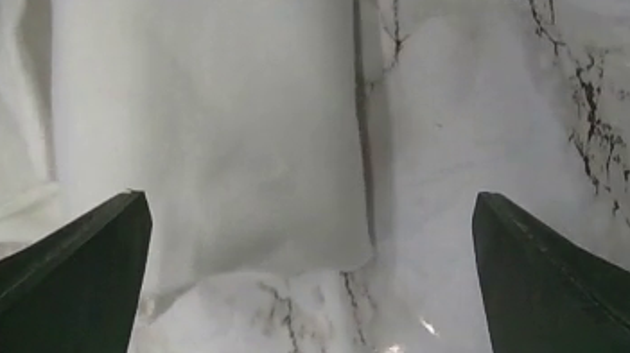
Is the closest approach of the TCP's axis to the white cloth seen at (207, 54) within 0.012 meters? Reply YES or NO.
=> NO.
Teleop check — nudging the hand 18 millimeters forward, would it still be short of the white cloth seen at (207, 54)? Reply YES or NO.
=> YES.
